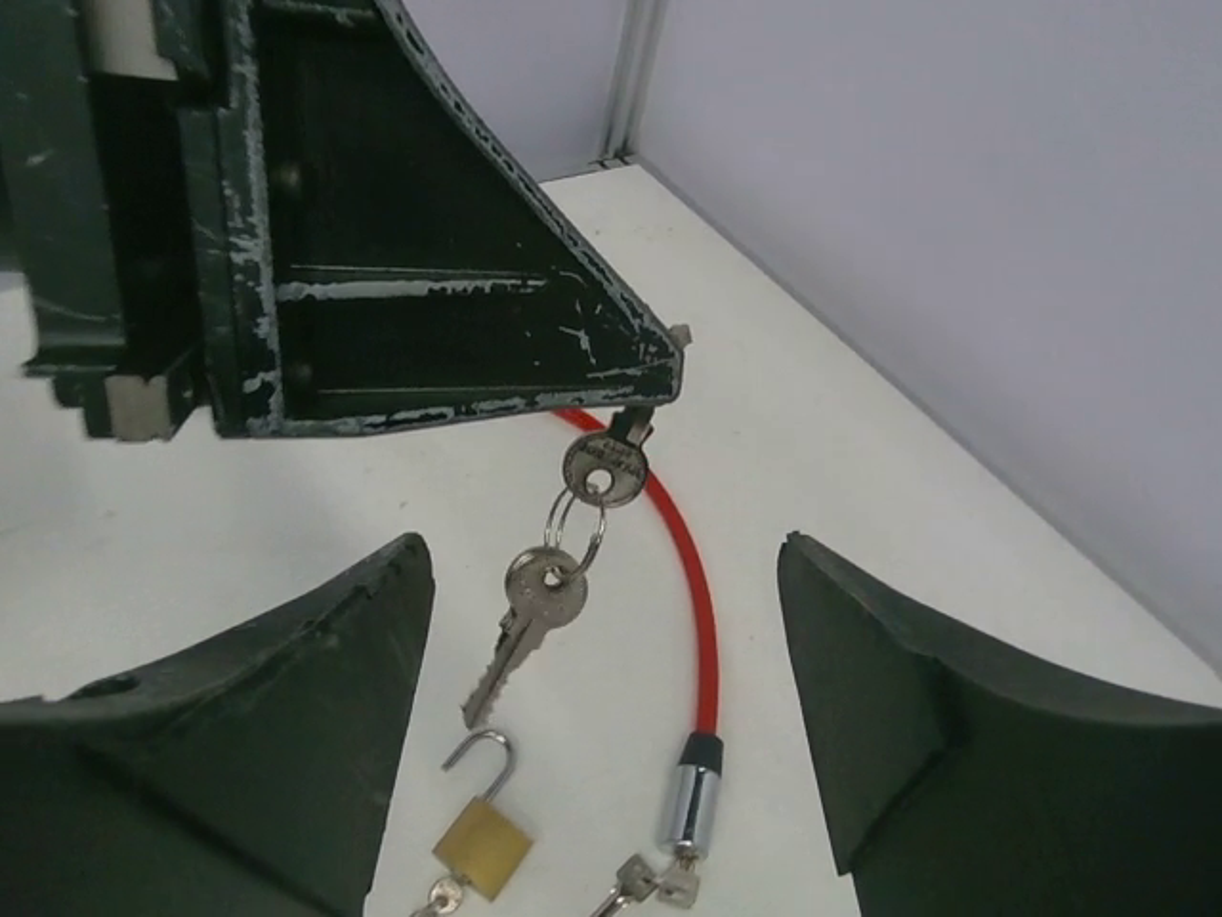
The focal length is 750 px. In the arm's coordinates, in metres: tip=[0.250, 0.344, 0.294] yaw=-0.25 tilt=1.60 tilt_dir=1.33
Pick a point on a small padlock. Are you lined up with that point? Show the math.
Small padlock: pixel (482, 849)
Going straight down, the gripper lands at: (490, 868)
Offset right in the image ~ -0.005 m
Offset up in the image ~ 0.008 m
Image right, in the arm's axes = (cos(yaw), sin(yaw)) = (cos(-0.25), sin(-0.25)) = (0.969, -0.247)
Image up, in the arm's axes = (-sin(yaw), cos(yaw)) = (0.247, 0.969)
Move = offset right * image right + offset up * image up = -0.005 * (0.969, -0.247) + 0.008 * (0.247, 0.969) = (-0.003, 0.009) m
Goal = tip + move = (0.250, 0.344) + (-0.003, 0.009) = (0.247, 0.353) m
Length of the move = sqrt((-0.003)**2 + 0.009**2) = 0.009 m
Lined up (within 0.02 m)? 0.009 < 0.02, so yes
